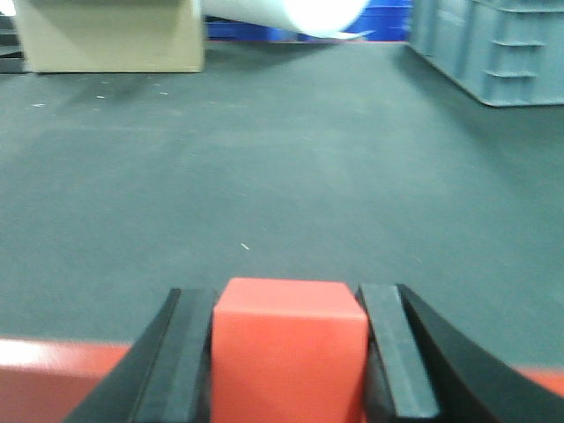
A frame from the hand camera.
**Question:** More than 190 mm between the camera and the magnetic block located at (x=291, y=361)? Write 1 for yes and 0 for no.
**Answer:** 0

**Question:** Find the distance between point (x=435, y=53) and the camera. [mm]
**Answer:** 1137

**Question:** Check whether point (x=72, y=222) lies at a greater depth than point (x=487, y=34). Write 1 for yes and 0 for no.
**Answer:** 0

